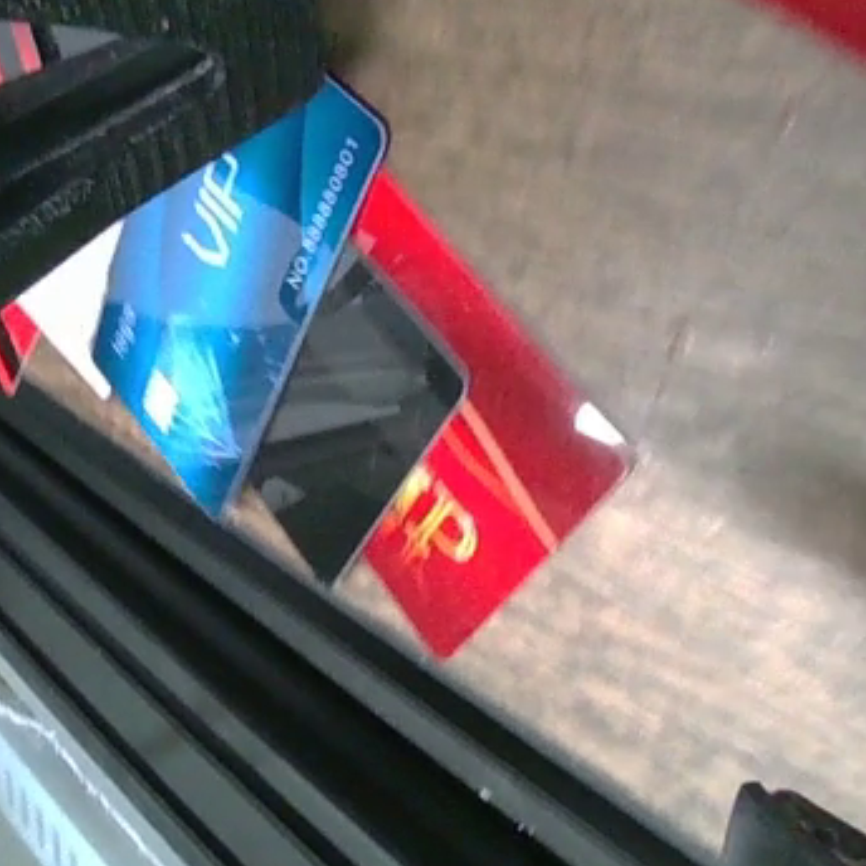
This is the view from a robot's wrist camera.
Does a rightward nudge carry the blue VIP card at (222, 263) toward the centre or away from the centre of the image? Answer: toward the centre
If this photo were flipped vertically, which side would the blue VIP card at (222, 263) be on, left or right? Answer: left
